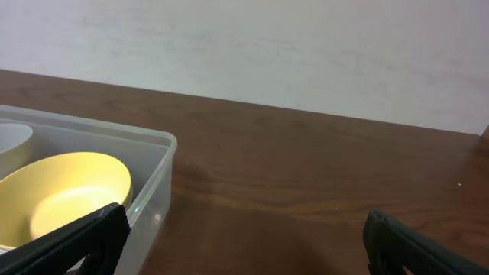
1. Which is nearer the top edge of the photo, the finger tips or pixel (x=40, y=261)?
The finger tips are nearer the top of the photo than pixel (x=40, y=261).
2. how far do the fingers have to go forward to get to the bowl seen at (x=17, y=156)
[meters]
Around 0.134 meters to go.
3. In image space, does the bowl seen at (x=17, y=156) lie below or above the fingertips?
The bowl seen at (x=17, y=156) appears above the fingertips in the picture.
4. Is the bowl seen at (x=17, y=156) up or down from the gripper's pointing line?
Go down.
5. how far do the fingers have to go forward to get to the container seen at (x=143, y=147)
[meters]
Around 0.174 meters to go.
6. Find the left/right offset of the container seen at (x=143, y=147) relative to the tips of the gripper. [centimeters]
Around 11.2 centimeters left.
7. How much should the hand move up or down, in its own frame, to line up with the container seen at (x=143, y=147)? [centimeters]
It's 5.5 centimeters down.
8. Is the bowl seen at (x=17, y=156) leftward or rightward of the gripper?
From what I can see, left.
